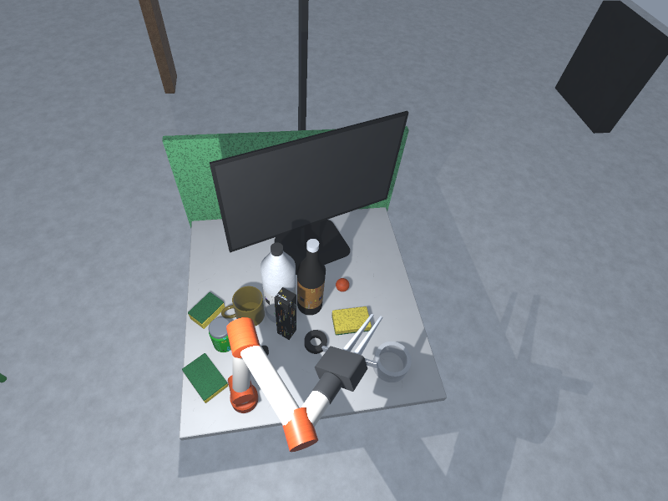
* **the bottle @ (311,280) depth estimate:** 3.5 ft
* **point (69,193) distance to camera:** 7.8 ft
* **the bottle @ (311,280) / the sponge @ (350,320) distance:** 0.7 ft
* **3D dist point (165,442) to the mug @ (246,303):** 2.8 ft
